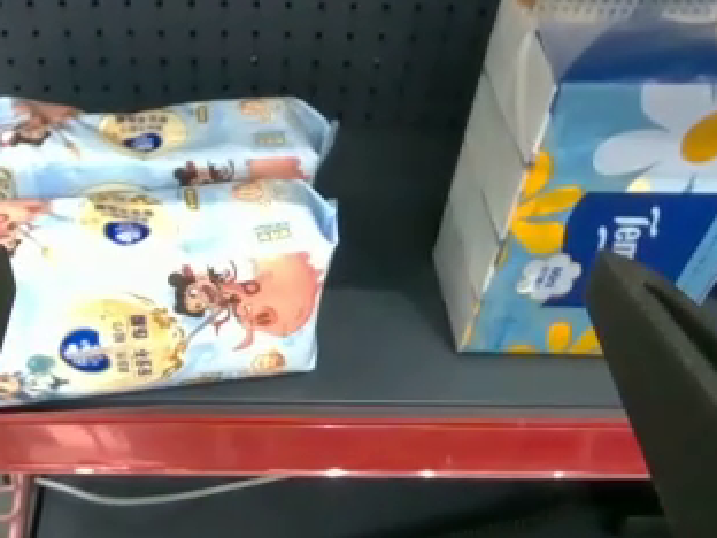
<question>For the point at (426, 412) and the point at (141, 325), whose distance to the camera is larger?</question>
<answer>the point at (426, 412)</answer>
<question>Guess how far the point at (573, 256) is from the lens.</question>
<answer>44.6 cm</answer>
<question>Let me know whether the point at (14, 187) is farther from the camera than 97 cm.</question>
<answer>no</answer>
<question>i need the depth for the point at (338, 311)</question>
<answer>51.6 cm</answer>
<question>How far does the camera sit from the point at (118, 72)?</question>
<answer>61.5 cm</answer>
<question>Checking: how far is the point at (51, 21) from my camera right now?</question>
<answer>57.6 cm</answer>
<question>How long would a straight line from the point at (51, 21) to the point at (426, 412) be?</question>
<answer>41.2 cm</answer>
